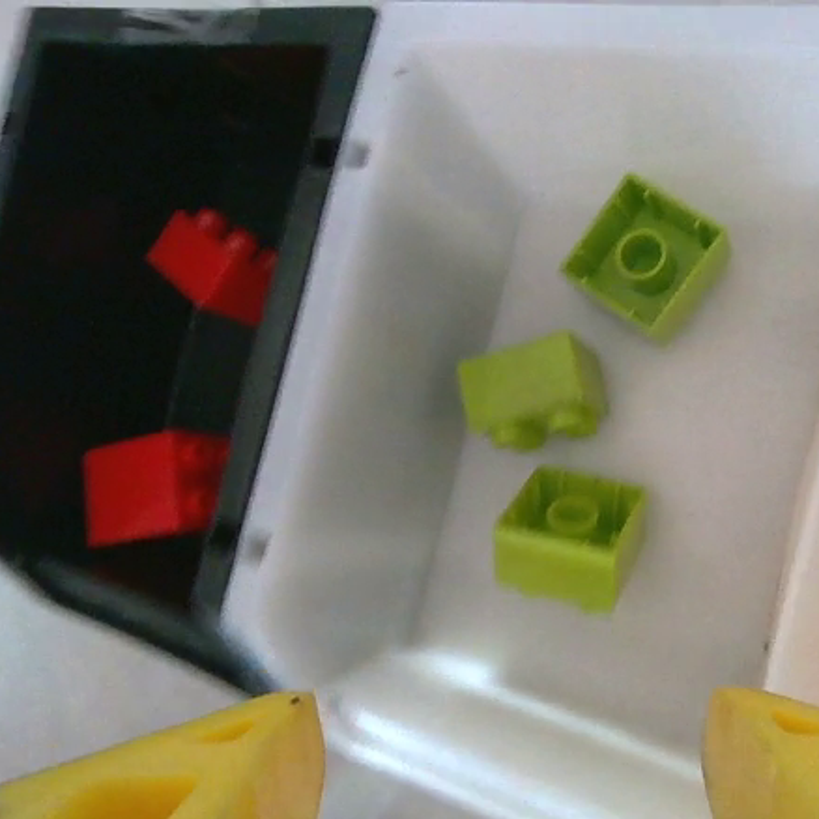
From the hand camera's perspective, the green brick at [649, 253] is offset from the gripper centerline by three centimetres up.
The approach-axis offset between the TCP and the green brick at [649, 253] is thirteen centimetres.
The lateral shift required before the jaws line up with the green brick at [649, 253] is four centimetres to the right.
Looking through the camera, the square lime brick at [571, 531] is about nineteen centimetres away.
